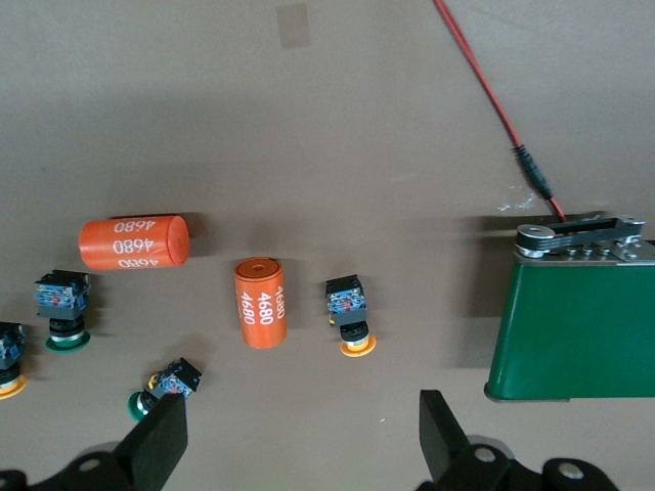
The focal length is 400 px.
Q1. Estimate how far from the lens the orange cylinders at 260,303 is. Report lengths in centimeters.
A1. 36.6

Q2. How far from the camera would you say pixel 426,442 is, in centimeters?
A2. 14.1

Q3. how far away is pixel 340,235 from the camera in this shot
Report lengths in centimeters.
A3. 38.7

